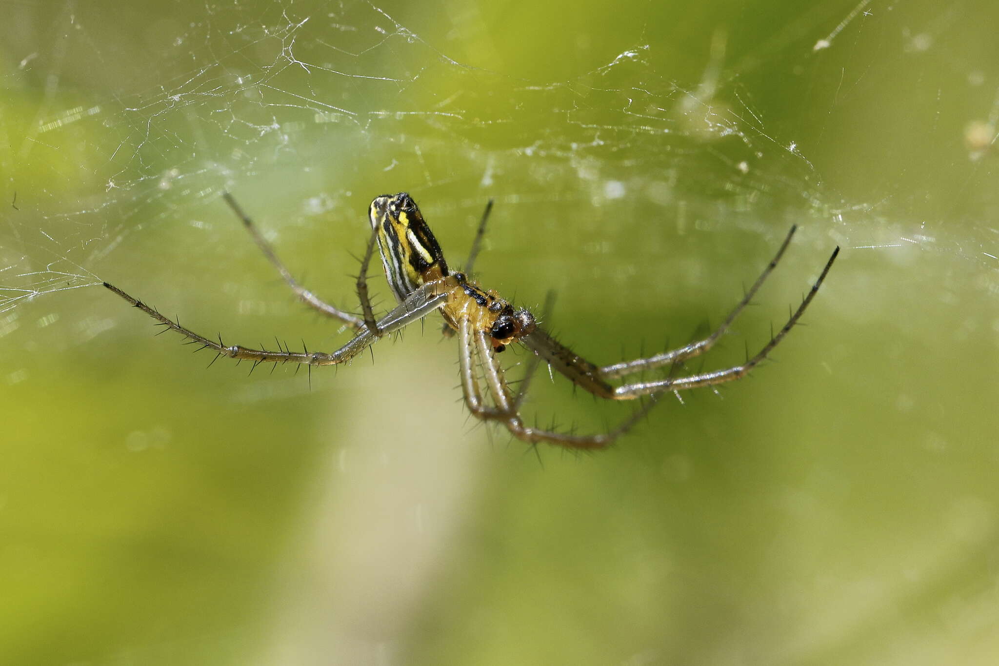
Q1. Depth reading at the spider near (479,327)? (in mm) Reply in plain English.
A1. It's roughly 37 mm from the lens.

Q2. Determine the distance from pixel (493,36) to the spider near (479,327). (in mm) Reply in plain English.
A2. It comes to 13 mm.

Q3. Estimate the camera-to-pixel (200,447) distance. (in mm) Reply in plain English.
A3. Around 47 mm.

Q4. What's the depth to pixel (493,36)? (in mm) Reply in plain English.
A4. Around 39 mm.

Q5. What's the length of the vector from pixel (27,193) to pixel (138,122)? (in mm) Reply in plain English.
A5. My estimate is 6 mm.

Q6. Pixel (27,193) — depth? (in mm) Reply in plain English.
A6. I'd say 36 mm.

